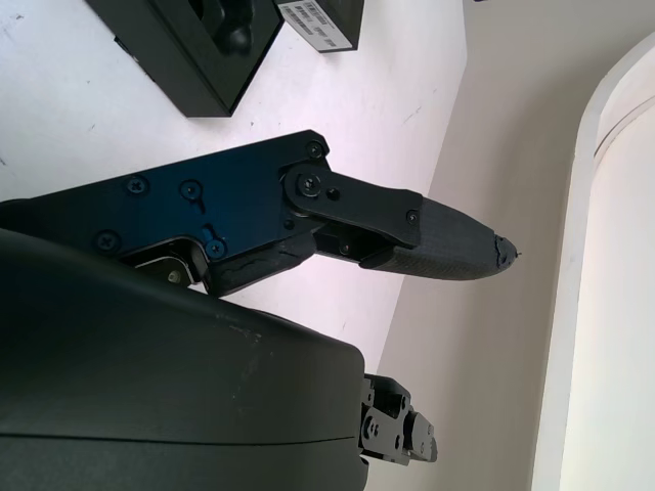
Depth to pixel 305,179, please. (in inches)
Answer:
Approx. 3.6 in.
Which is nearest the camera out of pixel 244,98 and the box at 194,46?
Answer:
The box at 194,46.
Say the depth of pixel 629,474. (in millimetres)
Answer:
Approx. 679 mm.
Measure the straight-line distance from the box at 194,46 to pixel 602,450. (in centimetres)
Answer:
Approx. 86.5 cm.
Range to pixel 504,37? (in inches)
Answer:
Approx. 40.9 in.
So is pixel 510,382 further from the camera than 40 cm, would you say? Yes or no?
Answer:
Yes.
